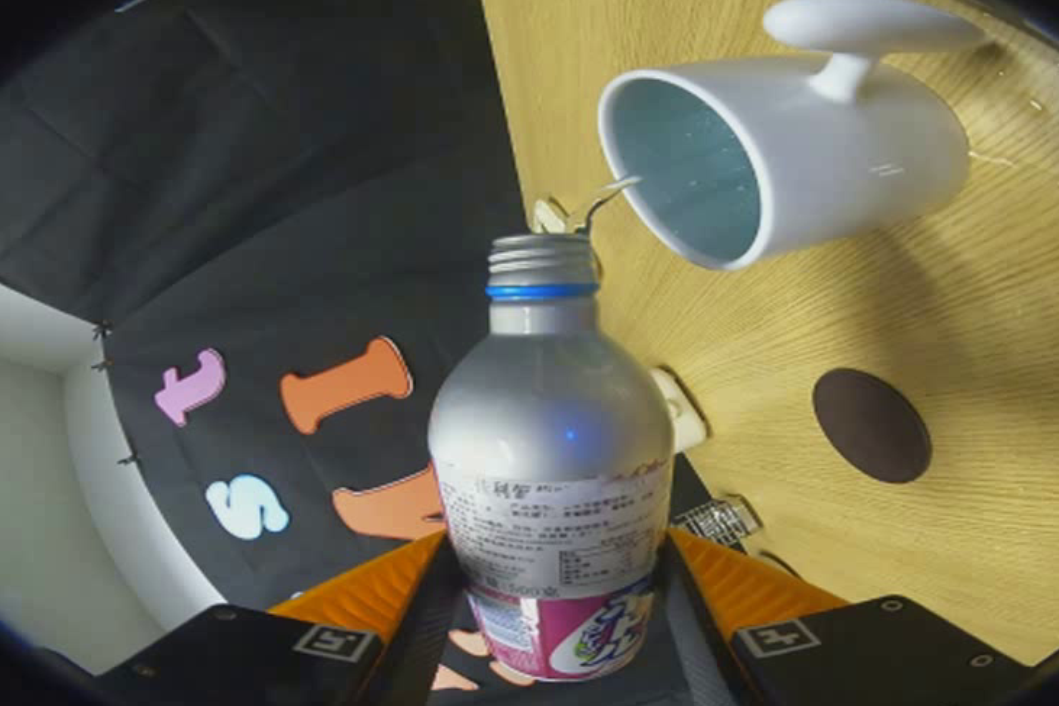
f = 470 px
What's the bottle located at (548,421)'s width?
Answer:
Best guess: 5.7 centimetres.
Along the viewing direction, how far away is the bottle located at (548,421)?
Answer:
Looks like 9.8 centimetres.
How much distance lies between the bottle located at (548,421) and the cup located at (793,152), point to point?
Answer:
roughly 7.7 centimetres
